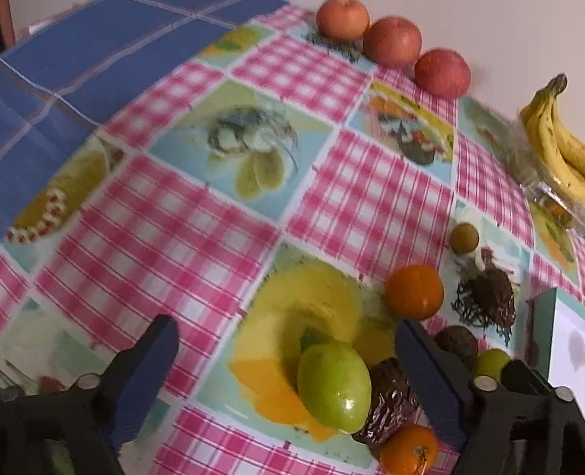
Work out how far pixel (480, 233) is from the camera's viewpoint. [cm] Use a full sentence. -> The estimated depth of pixel (480, 233) from the camera is 25.3 centimetres.
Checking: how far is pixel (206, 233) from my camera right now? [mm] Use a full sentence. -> Pixel (206, 233) appears at a camera distance of 191 millimetres.
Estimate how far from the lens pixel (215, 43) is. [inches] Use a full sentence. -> In this image, the depth of pixel (215, 43) is roughly 11.4 inches.
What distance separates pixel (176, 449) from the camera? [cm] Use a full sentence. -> Pixel (176, 449) appears at a camera distance of 13.0 centimetres.
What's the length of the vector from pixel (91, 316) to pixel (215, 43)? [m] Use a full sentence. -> The 3D distance between pixel (91, 316) and pixel (215, 43) comes to 0.300 metres.
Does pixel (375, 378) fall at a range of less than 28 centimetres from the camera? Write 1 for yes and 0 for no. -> 1
